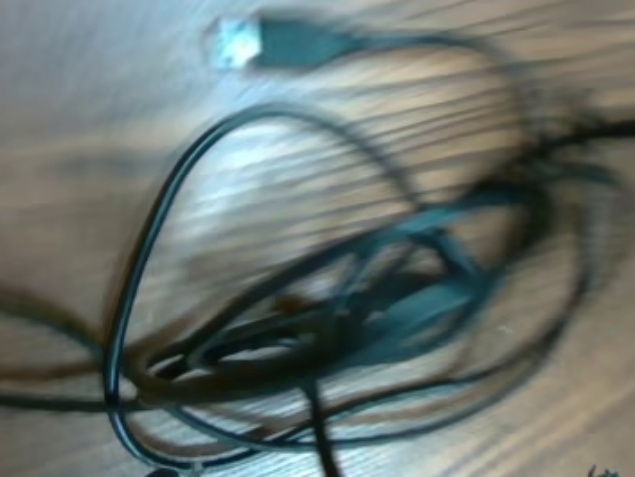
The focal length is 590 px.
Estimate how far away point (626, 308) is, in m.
0.282
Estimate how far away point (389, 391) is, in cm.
24.2
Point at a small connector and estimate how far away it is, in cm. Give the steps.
Pixel: (276, 42)
Endpoints: (209, 41), (364, 41)
Span in pixels = 364 - 209 = 155 px
True span: about 5.3 cm
Depth = focal length * true span / span in pixels = 590 * 5.3 / 155 = 20.2 cm
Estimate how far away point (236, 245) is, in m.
0.205
